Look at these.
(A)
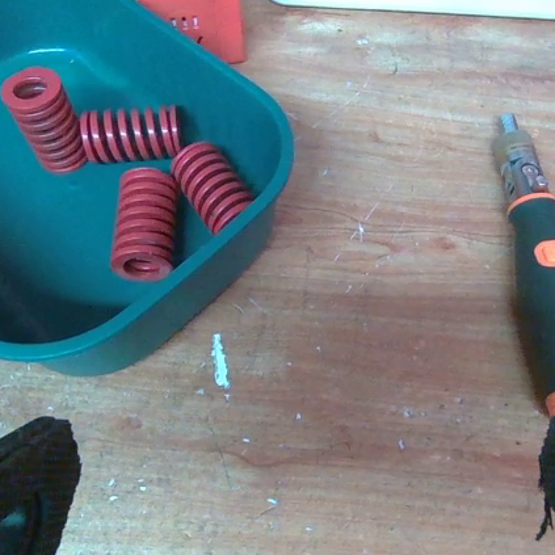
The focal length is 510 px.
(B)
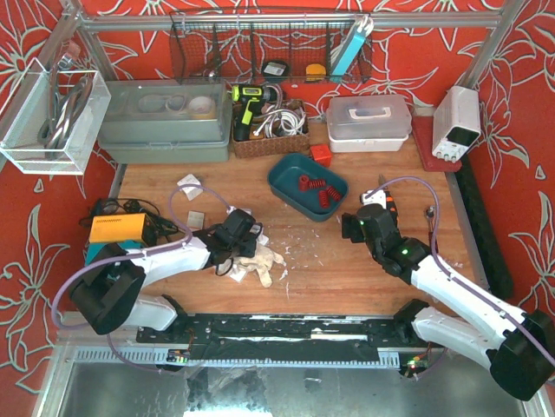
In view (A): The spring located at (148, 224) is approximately 2.8 centimetres in width.
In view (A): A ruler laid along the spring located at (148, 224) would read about 5.7 centimetres.
